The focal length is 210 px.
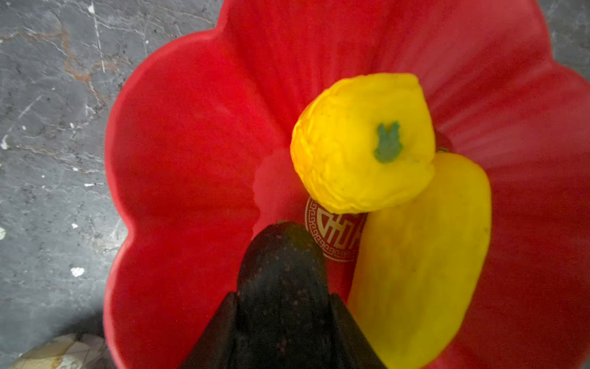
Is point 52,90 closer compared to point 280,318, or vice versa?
point 280,318

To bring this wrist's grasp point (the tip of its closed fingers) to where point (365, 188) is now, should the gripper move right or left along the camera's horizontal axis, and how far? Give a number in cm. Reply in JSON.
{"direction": "right", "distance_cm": 3.5}

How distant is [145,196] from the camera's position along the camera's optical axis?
96 mm

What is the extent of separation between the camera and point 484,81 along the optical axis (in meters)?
0.114

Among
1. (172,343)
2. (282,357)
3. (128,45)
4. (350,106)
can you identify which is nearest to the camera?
(282,357)

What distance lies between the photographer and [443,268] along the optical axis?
0.101 metres

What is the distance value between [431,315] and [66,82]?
9.51 inches

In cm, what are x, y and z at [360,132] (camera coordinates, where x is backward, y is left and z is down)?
(-8.4, -3.1, -1.9)

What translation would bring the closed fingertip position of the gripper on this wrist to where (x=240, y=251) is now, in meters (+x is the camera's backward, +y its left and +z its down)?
(-0.040, 0.028, -0.009)

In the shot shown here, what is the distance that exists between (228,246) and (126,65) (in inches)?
4.89

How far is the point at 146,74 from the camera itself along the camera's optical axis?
3.26 inches

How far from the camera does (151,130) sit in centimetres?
9.2

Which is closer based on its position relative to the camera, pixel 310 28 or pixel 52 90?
pixel 310 28

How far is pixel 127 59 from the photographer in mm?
130

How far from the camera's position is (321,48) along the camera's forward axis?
0.109m

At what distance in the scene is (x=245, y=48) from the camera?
0.095 meters

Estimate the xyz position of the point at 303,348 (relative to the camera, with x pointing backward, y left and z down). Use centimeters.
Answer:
(-6.3, -0.6, 4.8)

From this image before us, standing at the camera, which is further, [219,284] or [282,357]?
[219,284]

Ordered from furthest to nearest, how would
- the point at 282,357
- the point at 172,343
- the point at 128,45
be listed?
the point at 128,45 > the point at 172,343 > the point at 282,357

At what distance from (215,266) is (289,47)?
0.396ft

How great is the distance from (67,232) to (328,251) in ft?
0.561

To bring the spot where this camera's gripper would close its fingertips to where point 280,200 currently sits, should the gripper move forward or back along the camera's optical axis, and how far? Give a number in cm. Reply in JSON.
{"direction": "forward", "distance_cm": 4.6}

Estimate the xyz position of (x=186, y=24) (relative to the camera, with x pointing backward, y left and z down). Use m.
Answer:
(-0.133, 0.064, -0.095)

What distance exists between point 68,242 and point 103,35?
125 mm

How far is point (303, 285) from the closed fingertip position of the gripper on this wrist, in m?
0.029

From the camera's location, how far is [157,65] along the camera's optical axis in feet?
0.274

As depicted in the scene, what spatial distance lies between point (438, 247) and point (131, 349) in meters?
0.153
